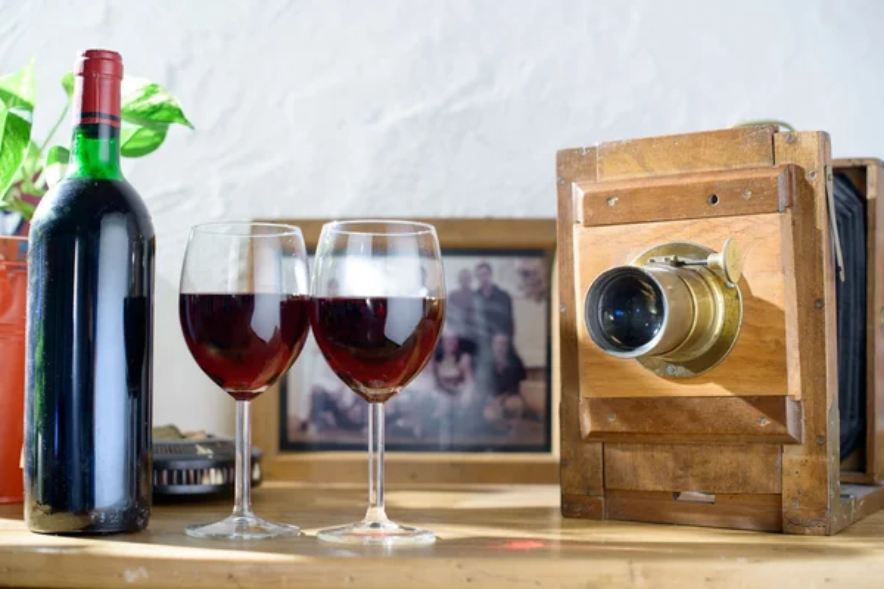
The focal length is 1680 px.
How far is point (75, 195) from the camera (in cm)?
99.6
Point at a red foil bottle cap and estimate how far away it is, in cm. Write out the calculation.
Pixel: (97, 87)
Opposite edges: (95, 122), (100, 49)
Span in pixels = sqrt((100 - 95)^2 + (122 - 49)^2) = 73 px
Actual span: about 4.4 cm
Depth = focal length * actual span / span in pixels = 1680 * 4.4 / 73 = 101.3 cm
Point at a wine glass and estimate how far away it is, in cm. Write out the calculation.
Pixel: (376, 333)
Opposite edges: (376, 542), (379, 221)
Span in pixels = sqrt((379 - 376)^2 + (542 - 221)^2) = 321 px
Actual span: about 19.1 cm
Depth = focal length * actual span / span in pixels = 1680 * 19.1 / 321 = 100.0 cm
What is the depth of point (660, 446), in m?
1.09
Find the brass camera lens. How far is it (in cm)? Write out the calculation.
Pixel: (668, 309)
Opposite edges: (585, 321), (740, 298)
Span in pixels = sqrt((740 - 585)^2 + (321 - 298)^2) = 157 px
Actual span: about 9.7 cm
Depth = focal length * actual span / span in pixels = 1680 * 9.7 / 157 = 103.8 cm
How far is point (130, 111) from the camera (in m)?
1.19
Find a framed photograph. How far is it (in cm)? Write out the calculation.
Pixel: (454, 388)
Opposite edges: (268, 476), (551, 299)
Span in pixels = sqrt((551 - 268)^2 + (476 - 299)^2) = 334 px
Actual span: about 27.1 cm
Depth = focal length * actual span / span in pixels = 1680 * 27.1 / 334 = 136.3 cm
